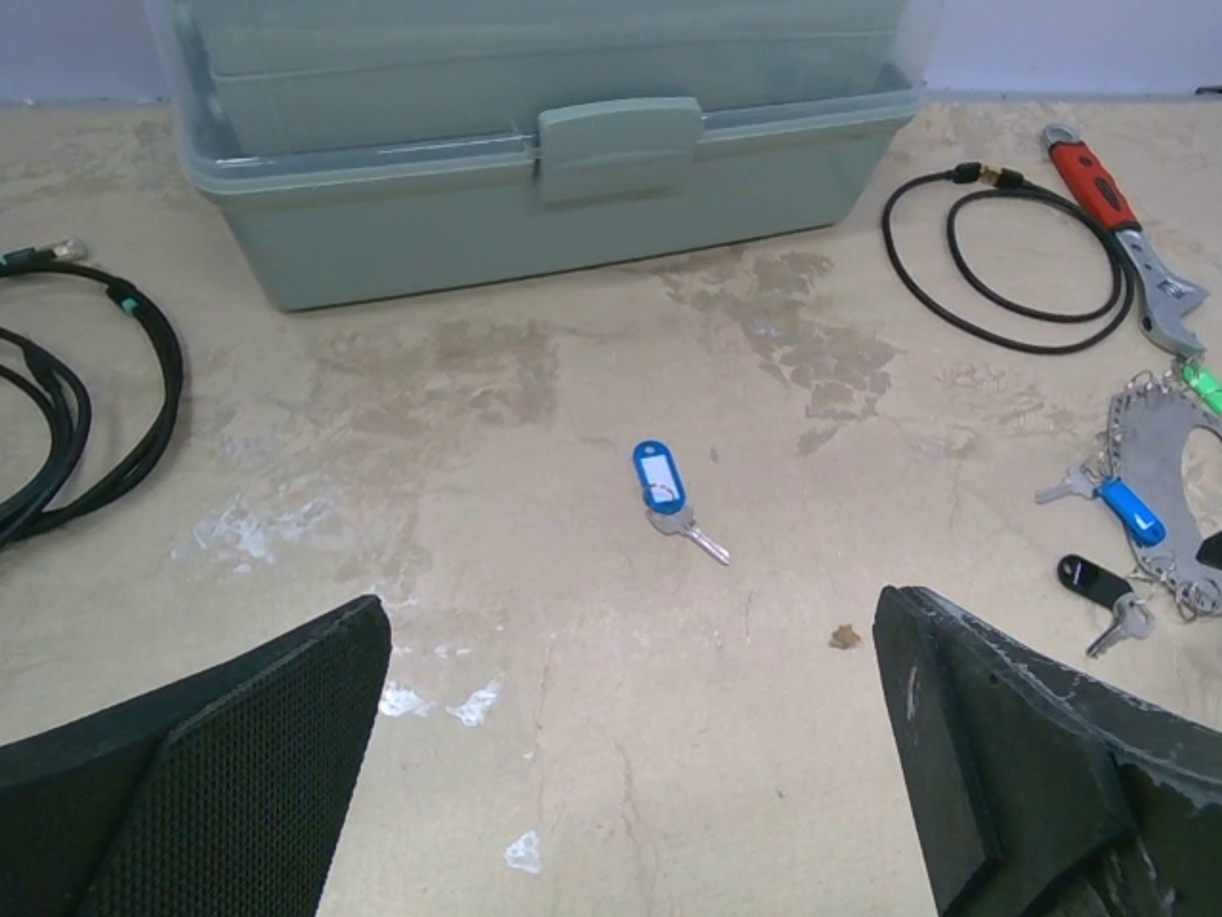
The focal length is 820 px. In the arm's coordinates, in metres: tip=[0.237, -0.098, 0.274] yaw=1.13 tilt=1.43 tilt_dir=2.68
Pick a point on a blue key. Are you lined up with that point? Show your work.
Blue key: at (650, 457)
Where the gripper would land if lowered straight down: (583, 844)
Error right in the picture ~ 0.024 m
Error up in the picture ~ 0.205 m
Picture right, in the arm's axes = (cos(yaw), sin(yaw)) = (cos(1.13), sin(1.13)) = (0.427, 0.904)
Picture up, in the arm's axes = (-sin(yaw), cos(yaw)) = (-0.904, 0.427)
Move = error right * picture right + error up * picture up = 0.024 * (0.427, 0.904) + 0.205 * (-0.904, 0.427) = (-0.175, 0.109) m
Goal = tip + move = (0.237, -0.098) + (-0.175, 0.109) = (0.062, 0.011) m
Length of the move = sqrt((-0.175)**2 + 0.109**2) = 0.206 m
Lined up (within 0.02 m)? 0.206 >= 0.02, so no
